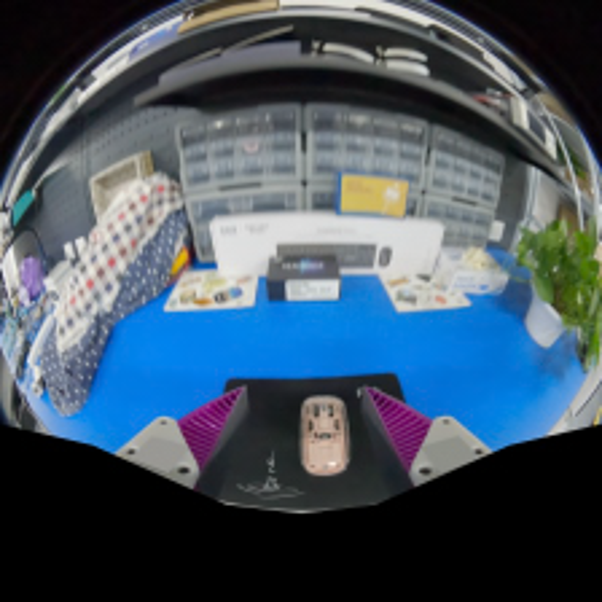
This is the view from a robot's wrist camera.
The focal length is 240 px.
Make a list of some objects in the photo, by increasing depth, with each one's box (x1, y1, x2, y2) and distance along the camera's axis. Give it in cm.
1. black mouse pad: [196, 374, 411, 511]; 23.3 cm
2. pink computer mouse: [301, 395, 349, 476]; 26.6 cm
3. clear plastic storage drawer: [304, 105, 427, 188]; 41.0 cm
4. clear plastic storage drawer: [427, 126, 505, 210]; 41.8 cm
5. clear plastic storage drawer: [177, 105, 304, 191]; 41.9 cm
6. yellow box: [339, 175, 408, 218]; 43.1 cm
7. small black box: [266, 255, 341, 301]; 45.6 cm
8. sticker sheet: [382, 274, 470, 312]; 49.2 cm
9. clear plastic storage drawer: [306, 183, 422, 215]; 49.8 cm
10. white keyboard box: [210, 212, 443, 277]; 49.8 cm
11. clear plastic storage drawer: [185, 185, 304, 261]; 50.4 cm
12. sticker sheet: [164, 269, 258, 312]; 51.1 cm
13. clear plastic storage drawer: [422, 196, 494, 247]; 53.0 cm

